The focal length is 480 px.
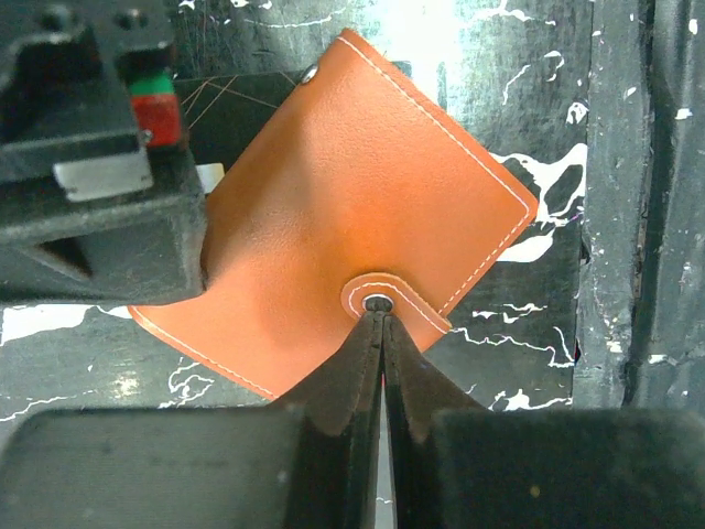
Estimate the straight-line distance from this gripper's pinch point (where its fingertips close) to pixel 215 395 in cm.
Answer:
6.7

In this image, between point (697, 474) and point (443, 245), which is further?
point (443, 245)

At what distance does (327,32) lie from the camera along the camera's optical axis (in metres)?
0.135

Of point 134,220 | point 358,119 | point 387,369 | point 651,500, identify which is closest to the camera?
point 651,500

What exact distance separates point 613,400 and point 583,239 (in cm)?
8.0

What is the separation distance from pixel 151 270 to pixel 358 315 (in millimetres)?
61

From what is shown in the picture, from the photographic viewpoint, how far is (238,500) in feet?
0.099

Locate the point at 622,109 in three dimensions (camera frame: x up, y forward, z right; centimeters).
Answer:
(5.2, 15.4, 9.2)

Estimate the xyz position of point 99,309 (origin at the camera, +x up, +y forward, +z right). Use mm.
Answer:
(-14, 159, -81)

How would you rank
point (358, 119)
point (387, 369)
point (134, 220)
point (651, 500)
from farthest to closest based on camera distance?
point (358, 119)
point (387, 369)
point (134, 220)
point (651, 500)

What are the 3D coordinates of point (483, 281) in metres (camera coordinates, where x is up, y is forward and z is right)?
(-0.006, 0.165, 0.046)

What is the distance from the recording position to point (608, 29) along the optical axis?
0.473ft

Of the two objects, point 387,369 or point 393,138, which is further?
point 393,138

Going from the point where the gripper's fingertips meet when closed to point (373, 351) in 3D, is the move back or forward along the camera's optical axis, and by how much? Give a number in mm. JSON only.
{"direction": "back", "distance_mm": 40}

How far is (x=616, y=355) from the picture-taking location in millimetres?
188

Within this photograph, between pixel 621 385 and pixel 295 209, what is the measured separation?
6.22 inches

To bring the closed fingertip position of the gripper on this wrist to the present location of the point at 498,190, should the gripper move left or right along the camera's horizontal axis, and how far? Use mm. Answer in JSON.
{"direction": "right", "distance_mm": 35}

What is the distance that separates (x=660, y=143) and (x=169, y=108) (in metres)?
0.164

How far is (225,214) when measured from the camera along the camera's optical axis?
13.6 centimetres

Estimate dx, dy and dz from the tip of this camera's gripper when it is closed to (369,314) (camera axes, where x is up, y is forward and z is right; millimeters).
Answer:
(4, -8, -4)

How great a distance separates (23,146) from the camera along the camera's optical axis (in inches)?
1.87

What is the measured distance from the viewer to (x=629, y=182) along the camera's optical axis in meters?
0.162

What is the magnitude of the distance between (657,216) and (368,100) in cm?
11.8

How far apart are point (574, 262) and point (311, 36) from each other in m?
0.115

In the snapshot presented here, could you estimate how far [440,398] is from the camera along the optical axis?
81 millimetres

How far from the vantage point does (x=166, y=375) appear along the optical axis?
0.549ft
